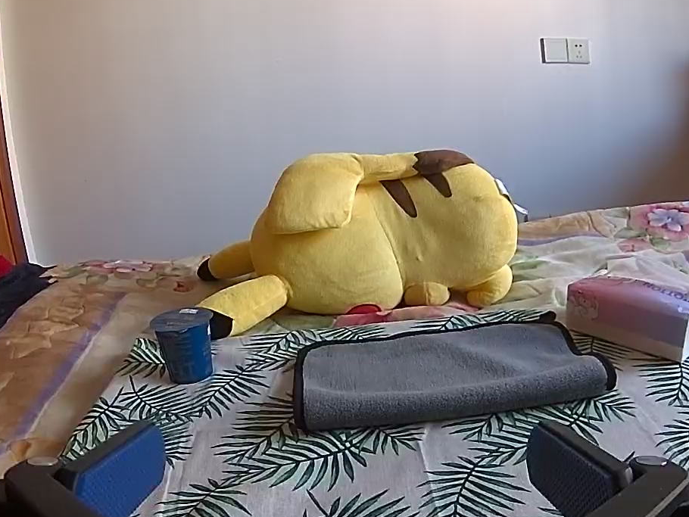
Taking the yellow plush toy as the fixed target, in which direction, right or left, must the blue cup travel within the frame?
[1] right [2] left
[1]
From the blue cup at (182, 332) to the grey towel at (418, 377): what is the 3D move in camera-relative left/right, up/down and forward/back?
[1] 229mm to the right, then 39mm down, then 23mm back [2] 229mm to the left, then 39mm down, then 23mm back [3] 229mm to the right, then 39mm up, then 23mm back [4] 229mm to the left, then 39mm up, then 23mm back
[1]
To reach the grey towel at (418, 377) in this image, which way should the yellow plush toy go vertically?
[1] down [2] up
[1]
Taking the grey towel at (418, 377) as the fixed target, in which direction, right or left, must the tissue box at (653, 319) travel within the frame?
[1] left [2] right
[1]
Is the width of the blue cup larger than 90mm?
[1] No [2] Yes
[1]
